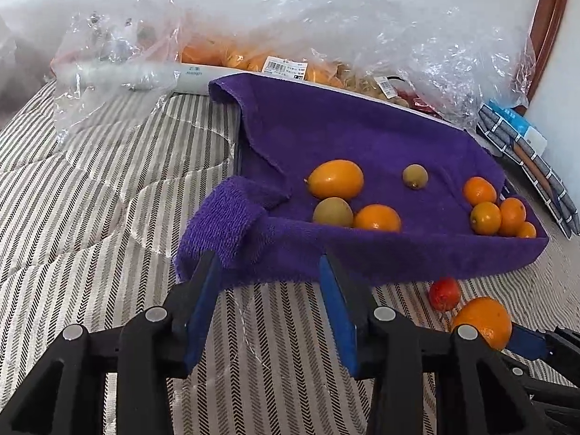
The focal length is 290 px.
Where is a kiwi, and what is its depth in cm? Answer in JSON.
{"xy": [333, 210], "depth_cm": 17.3}
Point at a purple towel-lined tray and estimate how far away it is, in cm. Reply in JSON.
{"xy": [255, 219], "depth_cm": 14.0}
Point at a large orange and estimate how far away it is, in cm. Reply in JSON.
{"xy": [486, 314], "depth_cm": 12.3}
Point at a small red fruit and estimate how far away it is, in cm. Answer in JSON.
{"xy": [444, 295], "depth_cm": 15.3}
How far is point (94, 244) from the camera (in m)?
0.15
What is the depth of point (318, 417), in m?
0.10
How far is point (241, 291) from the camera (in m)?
0.15
